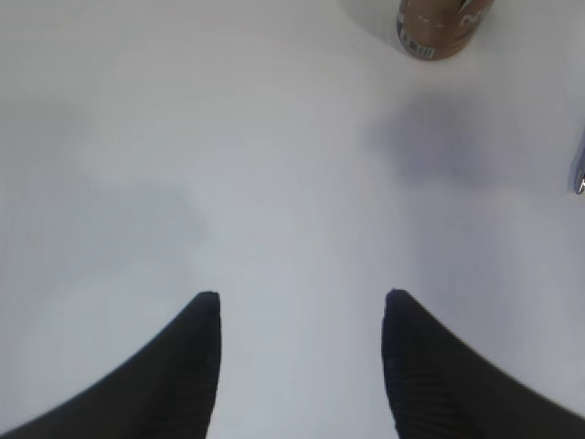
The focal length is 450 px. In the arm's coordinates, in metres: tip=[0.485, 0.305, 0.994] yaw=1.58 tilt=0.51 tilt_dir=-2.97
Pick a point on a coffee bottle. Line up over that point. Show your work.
Coffee bottle: at (442, 23)
Where the gripper would land: (324, 287)
Gap right in the picture ≈ 0.079 m
Gap up in the picture ≈ 0.171 m
Picture right, in the arm's axes = (cos(yaw), sin(yaw)) = (cos(1.58), sin(1.58)) = (-0.009, 1.000)
Picture up, in the arm's axes = (-sin(yaw), cos(yaw)) = (-1.000, -0.009)
Move = gap right * picture right + gap up * picture up = 0.079 * (-0.009, 1.000) + 0.171 * (-1.000, -0.009) = (-0.172, 0.077) m
Goal = tip + move = (0.485, 0.305) + (-0.172, 0.077) = (0.313, 0.382) m
Distance to move = sqrt((-0.172)^2 + 0.077^2) = 0.188 m
Lined up to begin with (within 0.02 m)? 0.188 >= 0.02, so no
